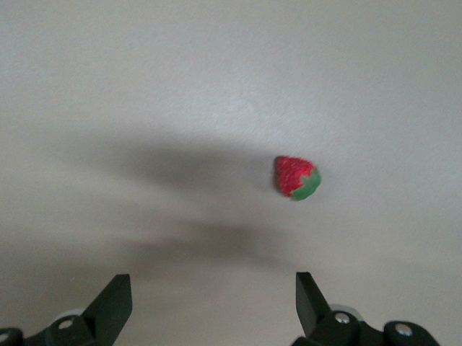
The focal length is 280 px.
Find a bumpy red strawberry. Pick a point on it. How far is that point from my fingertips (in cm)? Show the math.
Where the fingertips would meet: pixel (214, 275), depth ≈ 16.4 cm
Bumpy red strawberry: pixel (297, 176), depth ≈ 21.2 cm
Forward = object depth − fingertip depth = 21.2 − 16.4 = 4.8 cm
Right of the fingertips ≈ 6.0 cm
Down from the fingertips ≈ -5.8 cm
Straight-line distance = √(forward² + right² + down²) = √(4.8² + 6.0² + (-5.8)²) = 9.6 cm
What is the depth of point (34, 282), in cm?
24.1
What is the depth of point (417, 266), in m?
0.253
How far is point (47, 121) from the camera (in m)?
0.221
